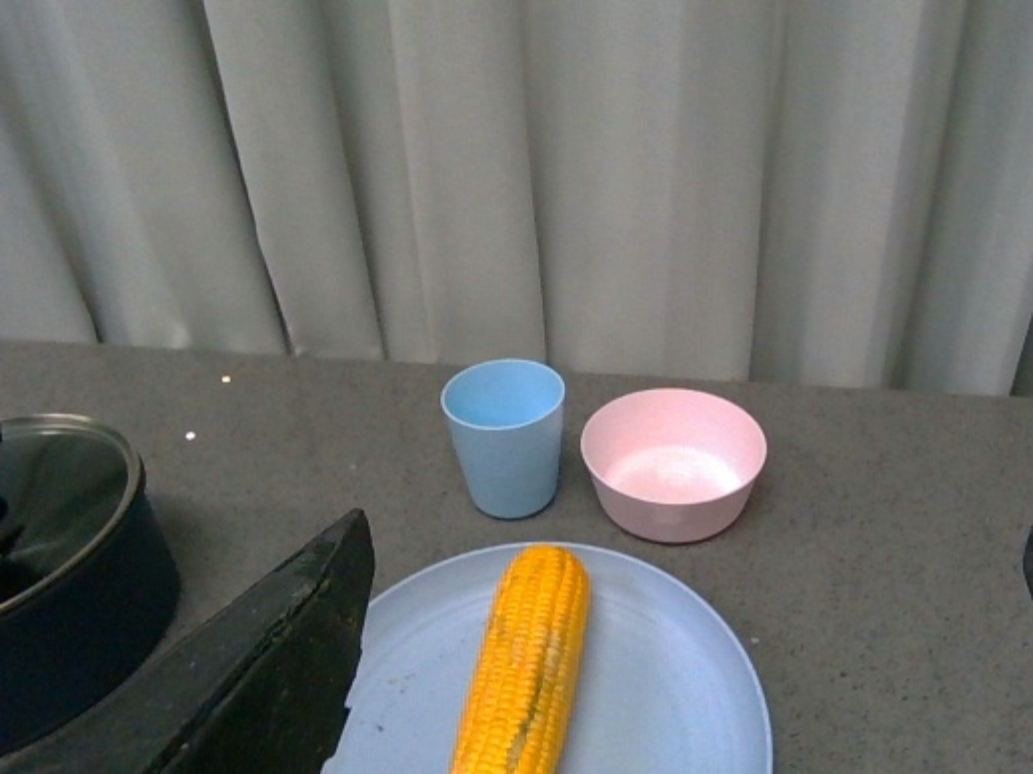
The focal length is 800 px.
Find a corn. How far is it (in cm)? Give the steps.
Location: (517, 713)
Opposite edges: (473, 678), (571, 700)
Span in the image = sqrt((571 - 473)^2 + (700 - 678)^2) = 100 px
Real span: about 4.6 cm
Distance = focal length * real span / span in the image = 800 * 4.6 / 100 = 36.8 cm
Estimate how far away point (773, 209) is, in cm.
61.7
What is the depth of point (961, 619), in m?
0.446
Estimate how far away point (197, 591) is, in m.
0.471
